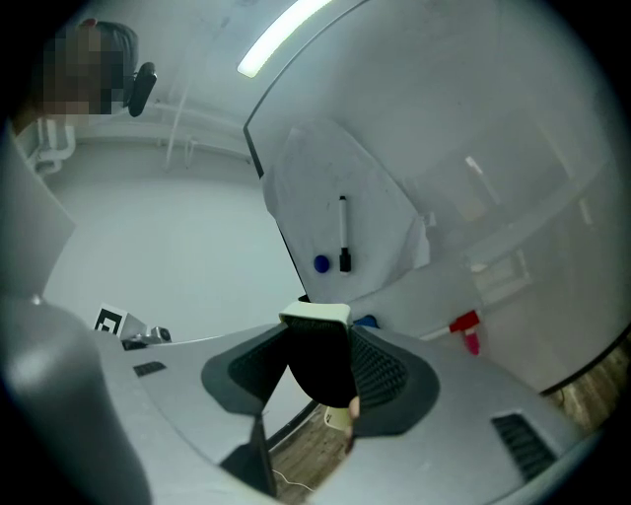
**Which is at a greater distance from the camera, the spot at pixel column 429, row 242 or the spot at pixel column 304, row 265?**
The spot at pixel column 304, row 265 is more distant.

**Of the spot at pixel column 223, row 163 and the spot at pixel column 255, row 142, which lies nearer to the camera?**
The closer one is the spot at pixel column 255, row 142.

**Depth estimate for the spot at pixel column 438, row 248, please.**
Maybe 5.4 inches.

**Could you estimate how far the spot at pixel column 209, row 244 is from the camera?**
Close to 51.4 inches.

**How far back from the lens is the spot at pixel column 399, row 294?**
6.8 inches, roughly.

